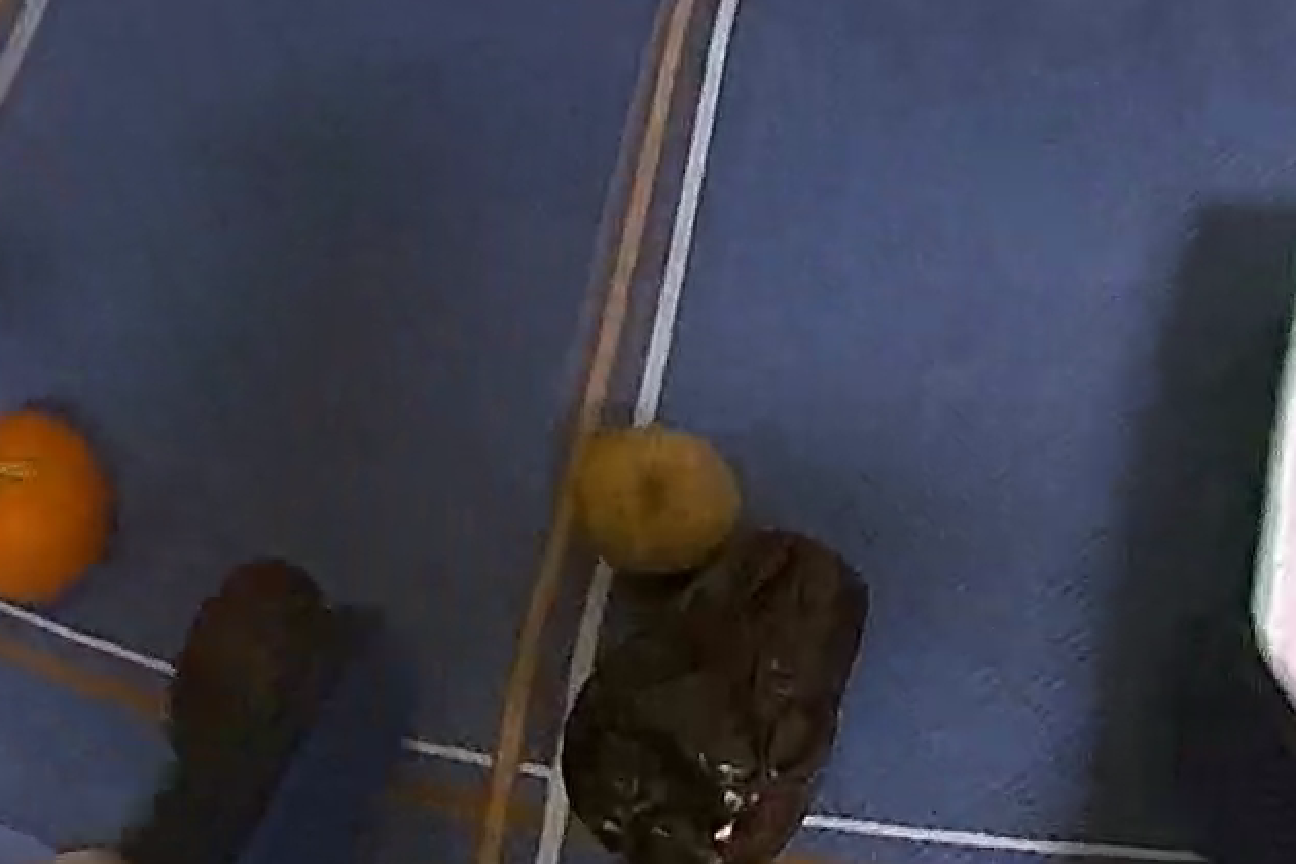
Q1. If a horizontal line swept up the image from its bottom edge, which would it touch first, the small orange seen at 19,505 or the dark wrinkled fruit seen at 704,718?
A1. the dark wrinkled fruit

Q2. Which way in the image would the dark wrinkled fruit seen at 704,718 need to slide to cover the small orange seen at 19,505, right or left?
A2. left

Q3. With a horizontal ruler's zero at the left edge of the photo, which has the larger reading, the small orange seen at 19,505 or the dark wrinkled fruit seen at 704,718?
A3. the dark wrinkled fruit

